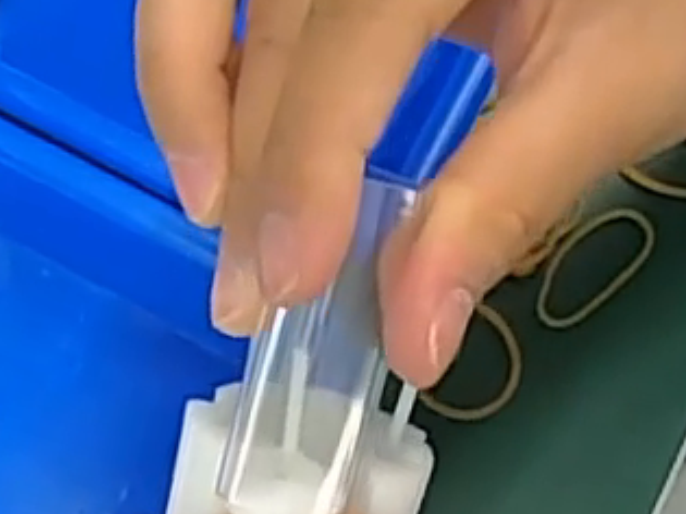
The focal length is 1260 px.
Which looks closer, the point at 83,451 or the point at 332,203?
the point at 332,203

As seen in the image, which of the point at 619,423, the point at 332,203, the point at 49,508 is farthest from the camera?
the point at 619,423

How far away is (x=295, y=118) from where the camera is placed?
6.77 inches

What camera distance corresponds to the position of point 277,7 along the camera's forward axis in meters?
0.18

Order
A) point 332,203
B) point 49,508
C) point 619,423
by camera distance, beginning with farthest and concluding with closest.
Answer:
point 619,423 > point 49,508 > point 332,203

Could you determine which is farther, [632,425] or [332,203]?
[632,425]

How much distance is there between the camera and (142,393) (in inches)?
12.28

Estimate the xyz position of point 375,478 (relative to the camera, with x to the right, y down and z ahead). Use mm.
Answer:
(5, 36, 207)

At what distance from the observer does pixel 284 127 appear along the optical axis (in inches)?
6.83

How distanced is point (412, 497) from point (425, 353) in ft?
0.12

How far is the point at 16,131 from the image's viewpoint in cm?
31.3

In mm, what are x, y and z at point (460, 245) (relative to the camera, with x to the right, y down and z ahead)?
(17, -2, 185)

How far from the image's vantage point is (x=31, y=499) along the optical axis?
297 millimetres

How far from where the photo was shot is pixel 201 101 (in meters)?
0.19

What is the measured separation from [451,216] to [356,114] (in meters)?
0.02

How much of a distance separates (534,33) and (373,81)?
3.7 centimetres

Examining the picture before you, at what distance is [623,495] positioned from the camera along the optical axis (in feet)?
1.05

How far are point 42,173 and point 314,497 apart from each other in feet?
0.48

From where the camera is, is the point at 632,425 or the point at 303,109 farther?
the point at 632,425

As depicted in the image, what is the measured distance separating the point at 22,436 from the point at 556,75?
0.17 meters

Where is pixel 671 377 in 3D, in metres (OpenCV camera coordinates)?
(0.084, 0.031, 0.333)

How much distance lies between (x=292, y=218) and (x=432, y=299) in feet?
0.08

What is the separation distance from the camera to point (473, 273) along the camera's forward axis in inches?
7.27
